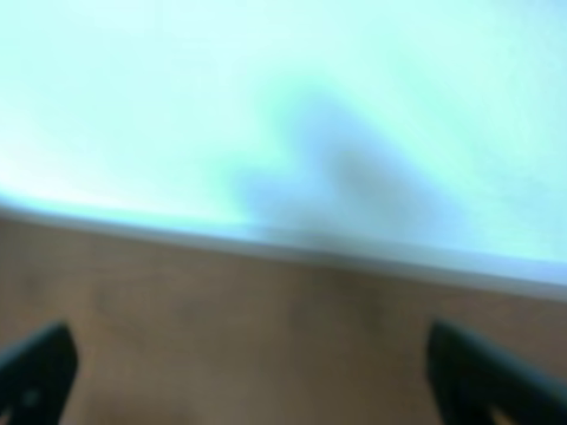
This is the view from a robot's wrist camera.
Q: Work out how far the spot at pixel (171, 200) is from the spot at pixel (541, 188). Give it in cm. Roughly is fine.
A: approximately 39 cm
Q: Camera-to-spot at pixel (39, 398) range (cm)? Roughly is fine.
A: approximately 7 cm
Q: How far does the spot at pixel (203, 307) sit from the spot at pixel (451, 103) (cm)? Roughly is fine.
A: approximately 34 cm
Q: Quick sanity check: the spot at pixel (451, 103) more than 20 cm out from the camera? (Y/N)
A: Y
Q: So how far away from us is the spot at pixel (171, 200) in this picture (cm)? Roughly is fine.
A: approximately 46 cm
